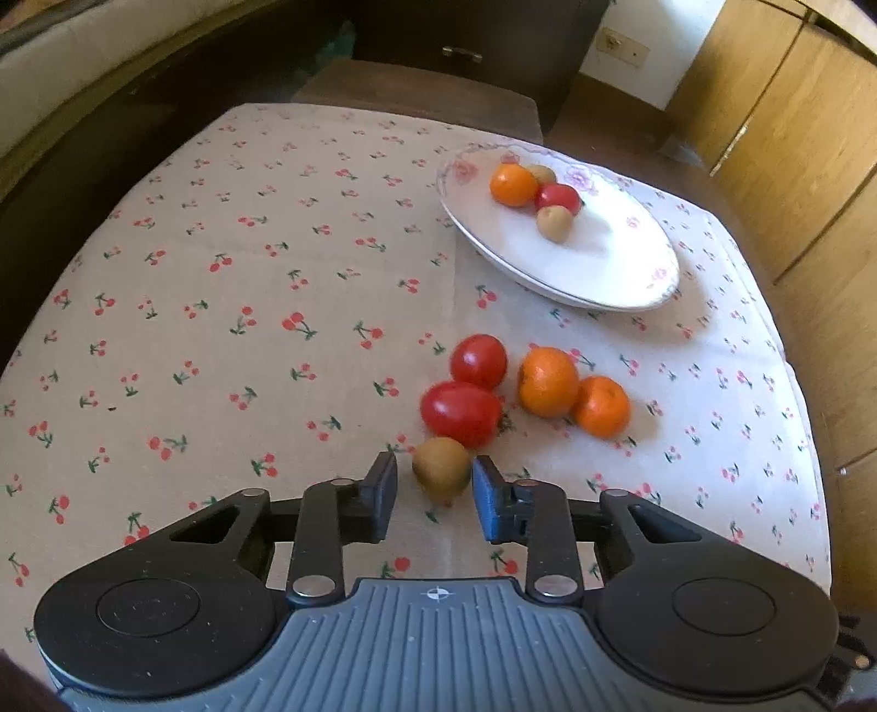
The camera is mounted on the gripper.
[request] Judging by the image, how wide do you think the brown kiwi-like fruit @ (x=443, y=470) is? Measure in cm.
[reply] ~2.4cm
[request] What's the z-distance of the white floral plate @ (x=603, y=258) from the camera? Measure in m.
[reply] ~0.282m
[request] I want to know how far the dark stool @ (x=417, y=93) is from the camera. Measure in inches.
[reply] ~15.3in
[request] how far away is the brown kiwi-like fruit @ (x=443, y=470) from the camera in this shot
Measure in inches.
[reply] ~5.9in
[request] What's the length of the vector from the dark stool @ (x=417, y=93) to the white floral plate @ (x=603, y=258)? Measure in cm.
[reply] ~29.4cm
